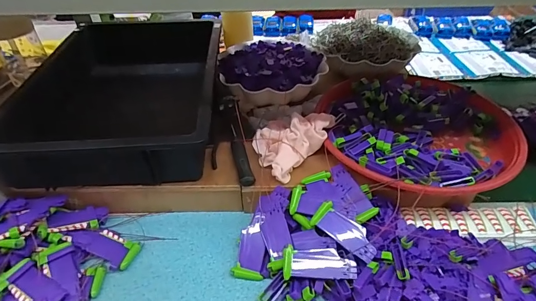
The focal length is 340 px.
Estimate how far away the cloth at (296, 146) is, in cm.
54.1
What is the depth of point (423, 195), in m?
0.537
